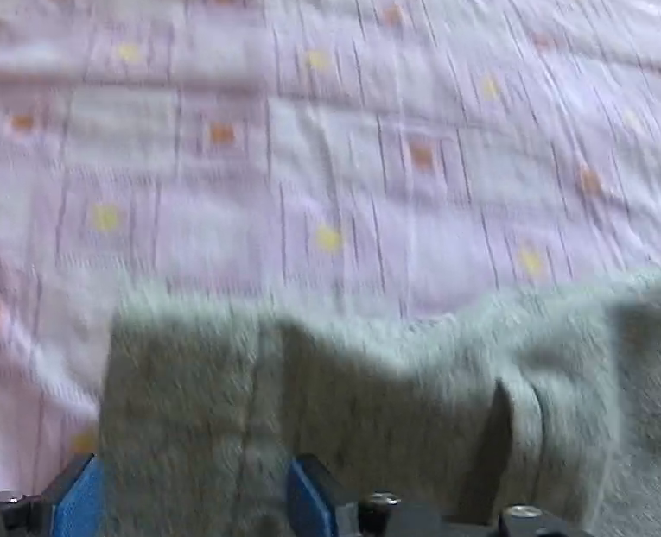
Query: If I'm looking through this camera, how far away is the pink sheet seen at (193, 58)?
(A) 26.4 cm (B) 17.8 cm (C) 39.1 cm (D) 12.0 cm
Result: A
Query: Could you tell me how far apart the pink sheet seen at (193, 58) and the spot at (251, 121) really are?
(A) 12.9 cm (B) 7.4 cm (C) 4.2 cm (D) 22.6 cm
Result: C
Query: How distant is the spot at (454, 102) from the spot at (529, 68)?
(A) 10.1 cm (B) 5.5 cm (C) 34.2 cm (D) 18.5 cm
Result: B
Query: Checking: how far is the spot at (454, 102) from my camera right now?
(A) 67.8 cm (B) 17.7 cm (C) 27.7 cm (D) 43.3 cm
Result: C
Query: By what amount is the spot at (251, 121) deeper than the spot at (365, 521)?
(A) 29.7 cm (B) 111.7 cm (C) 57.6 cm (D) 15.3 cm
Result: D
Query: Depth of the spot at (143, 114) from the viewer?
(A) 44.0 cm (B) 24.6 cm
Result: B
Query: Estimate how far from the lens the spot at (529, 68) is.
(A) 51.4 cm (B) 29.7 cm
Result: B
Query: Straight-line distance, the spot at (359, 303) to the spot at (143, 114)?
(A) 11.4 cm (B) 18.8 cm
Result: A
